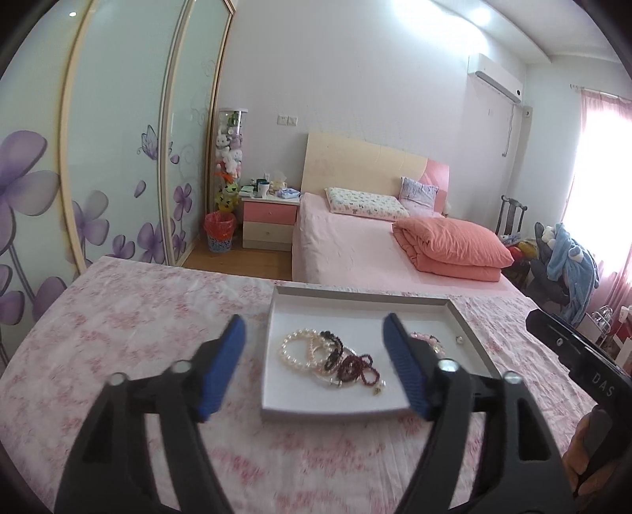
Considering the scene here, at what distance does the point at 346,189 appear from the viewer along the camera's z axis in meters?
2.169

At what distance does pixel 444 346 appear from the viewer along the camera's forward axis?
345 millimetres

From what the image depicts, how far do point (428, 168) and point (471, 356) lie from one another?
228.3 centimetres

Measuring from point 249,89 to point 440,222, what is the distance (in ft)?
6.204

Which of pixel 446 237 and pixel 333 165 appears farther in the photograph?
pixel 333 165

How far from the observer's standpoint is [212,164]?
6.544 feet

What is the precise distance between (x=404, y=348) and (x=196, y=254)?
203.2 cm

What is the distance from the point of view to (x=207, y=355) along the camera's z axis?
0.082 m

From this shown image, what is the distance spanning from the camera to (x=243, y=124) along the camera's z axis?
1863 mm

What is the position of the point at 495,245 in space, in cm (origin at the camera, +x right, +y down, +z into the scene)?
(110.9, -7.8, 118.7)

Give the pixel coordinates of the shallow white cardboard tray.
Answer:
(336, 411)

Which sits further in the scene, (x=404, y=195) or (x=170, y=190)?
(x=404, y=195)

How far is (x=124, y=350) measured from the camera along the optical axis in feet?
0.764

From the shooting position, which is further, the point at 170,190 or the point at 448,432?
the point at 170,190

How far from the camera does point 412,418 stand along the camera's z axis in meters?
0.228

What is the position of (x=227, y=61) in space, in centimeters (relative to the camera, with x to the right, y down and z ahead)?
(-78.8, -176.6, 154.8)

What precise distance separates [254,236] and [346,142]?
3.788 ft

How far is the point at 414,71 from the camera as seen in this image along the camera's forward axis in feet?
5.599
